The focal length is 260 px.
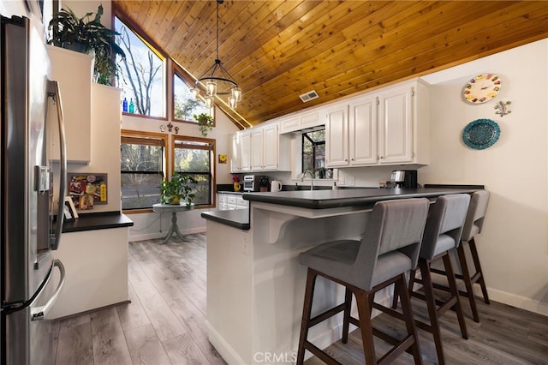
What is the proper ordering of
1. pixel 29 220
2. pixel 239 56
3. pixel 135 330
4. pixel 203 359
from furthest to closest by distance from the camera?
pixel 239 56
pixel 135 330
pixel 203 359
pixel 29 220

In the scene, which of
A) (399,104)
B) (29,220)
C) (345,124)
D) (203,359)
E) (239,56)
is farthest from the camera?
(239,56)

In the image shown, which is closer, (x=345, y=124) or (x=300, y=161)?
(x=345, y=124)

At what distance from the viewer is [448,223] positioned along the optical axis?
1.67 m

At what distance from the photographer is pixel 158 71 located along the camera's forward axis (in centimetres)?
527

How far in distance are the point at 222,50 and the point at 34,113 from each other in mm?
3793

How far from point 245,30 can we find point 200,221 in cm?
375

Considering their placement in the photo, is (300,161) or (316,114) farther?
(300,161)

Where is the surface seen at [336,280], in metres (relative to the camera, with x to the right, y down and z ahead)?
(0.32, 0.50, 1.29)

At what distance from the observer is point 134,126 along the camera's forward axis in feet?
15.9

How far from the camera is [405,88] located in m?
2.79

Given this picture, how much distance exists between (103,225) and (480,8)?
3.86 m

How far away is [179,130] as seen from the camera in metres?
5.32

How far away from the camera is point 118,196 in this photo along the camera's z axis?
2881 millimetres

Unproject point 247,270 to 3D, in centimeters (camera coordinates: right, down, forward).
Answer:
(-16, 51, 147)

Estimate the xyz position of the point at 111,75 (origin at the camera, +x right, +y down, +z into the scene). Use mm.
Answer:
(-1823, -1198, 2877)

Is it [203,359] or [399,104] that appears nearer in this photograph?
[203,359]

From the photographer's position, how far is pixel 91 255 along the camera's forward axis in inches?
89.9

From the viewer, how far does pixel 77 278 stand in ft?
7.29

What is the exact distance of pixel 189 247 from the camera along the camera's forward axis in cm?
438

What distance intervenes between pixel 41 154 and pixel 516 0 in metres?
3.39

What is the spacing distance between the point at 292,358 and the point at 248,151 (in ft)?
13.7

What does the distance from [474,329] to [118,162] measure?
3695 mm
